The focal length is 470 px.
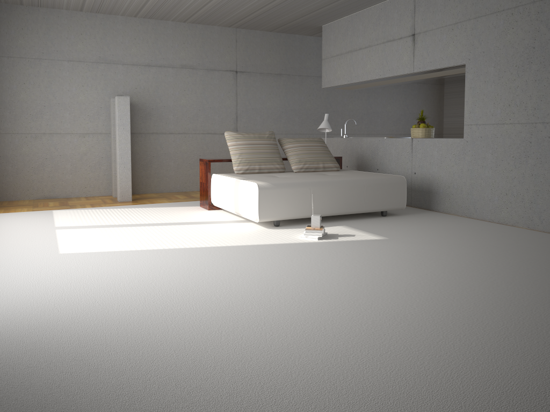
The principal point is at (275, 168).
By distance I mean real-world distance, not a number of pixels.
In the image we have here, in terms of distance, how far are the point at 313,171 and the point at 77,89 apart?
14.1 feet

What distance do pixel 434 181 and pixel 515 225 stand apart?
4.35 ft

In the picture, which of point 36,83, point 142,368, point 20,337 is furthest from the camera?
point 36,83

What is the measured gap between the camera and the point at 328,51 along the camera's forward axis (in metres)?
8.89

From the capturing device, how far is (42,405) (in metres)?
1.84

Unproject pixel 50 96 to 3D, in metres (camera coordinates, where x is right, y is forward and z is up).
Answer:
(-3.72, 7.86, 1.18)

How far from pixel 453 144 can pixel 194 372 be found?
5.12 m

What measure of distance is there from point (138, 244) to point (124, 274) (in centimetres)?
103

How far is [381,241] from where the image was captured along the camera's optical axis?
4719 millimetres

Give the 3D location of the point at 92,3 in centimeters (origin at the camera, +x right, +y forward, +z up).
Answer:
(-289, 751, 261)

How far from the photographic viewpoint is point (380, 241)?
4.72 metres

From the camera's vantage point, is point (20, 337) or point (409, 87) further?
point (409, 87)

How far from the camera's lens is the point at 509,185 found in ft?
18.1

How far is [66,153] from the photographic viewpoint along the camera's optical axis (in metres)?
8.03

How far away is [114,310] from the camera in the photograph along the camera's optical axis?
2846mm

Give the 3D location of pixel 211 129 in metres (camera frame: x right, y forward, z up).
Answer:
(-1.22, 9.13, 0.75)

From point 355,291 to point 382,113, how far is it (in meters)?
8.22

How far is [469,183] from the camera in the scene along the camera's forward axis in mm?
6044

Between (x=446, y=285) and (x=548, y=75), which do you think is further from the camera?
(x=548, y=75)

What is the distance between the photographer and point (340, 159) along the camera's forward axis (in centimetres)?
762

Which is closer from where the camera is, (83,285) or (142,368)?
(142,368)

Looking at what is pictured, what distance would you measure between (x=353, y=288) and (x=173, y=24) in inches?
271

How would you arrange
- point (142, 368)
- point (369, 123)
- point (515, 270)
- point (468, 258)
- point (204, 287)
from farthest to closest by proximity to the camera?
point (369, 123) → point (468, 258) → point (515, 270) → point (204, 287) → point (142, 368)
